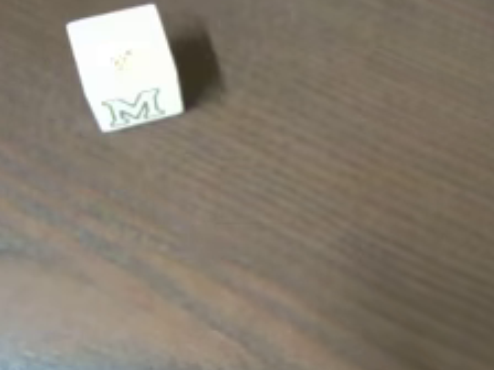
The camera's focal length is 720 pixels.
Q1. If this photo were flipped top-to-bottom, on which side of centre would the block near (120, 42) be: right or left?
1. right
2. left
A1. 2

Q2. Does the block near (120, 42) fall inside the right half of the frame?
1. yes
2. no
A2. 2

